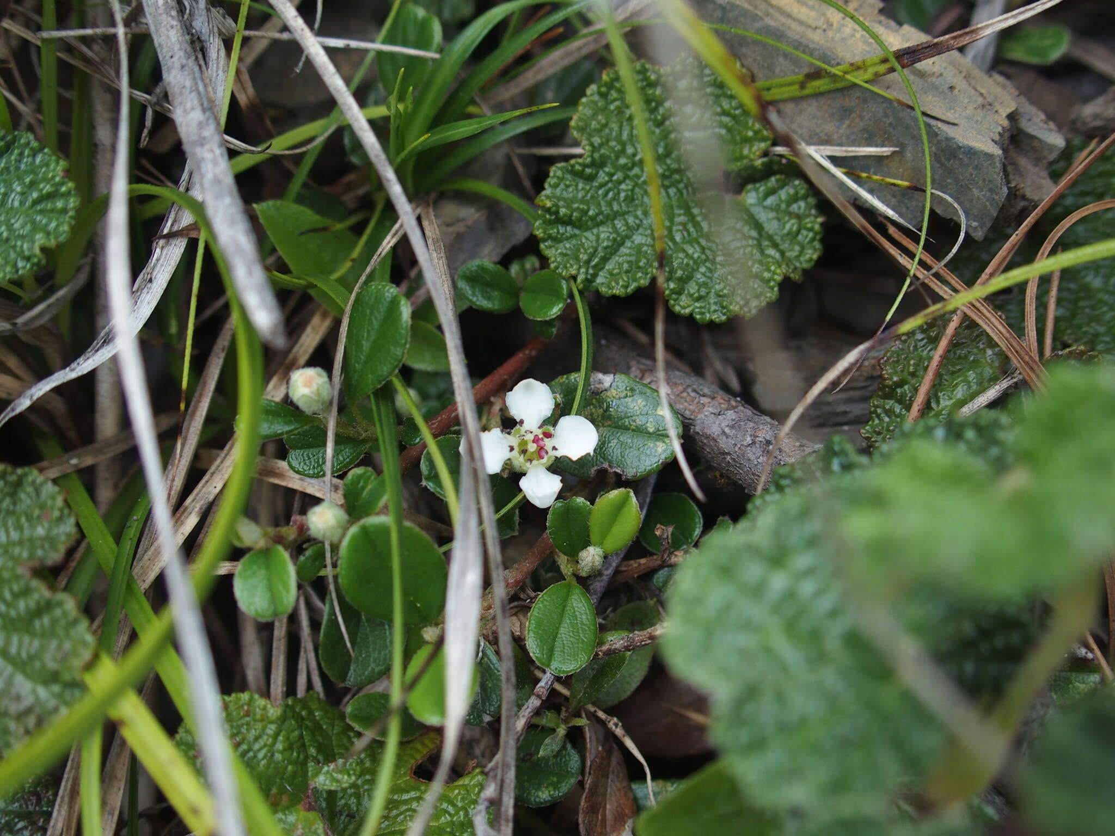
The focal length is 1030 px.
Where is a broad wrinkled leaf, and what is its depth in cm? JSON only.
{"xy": [793, 668], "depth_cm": 6.3}
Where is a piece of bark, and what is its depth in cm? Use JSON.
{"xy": [708, 415], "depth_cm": 9.6}
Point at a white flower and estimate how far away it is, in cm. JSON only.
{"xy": [537, 442], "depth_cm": 9.1}
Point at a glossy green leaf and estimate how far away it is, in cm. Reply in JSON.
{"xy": [694, 214], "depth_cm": 10.4}
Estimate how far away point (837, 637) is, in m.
0.06
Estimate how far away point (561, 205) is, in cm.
10.0
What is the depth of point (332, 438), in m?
0.09
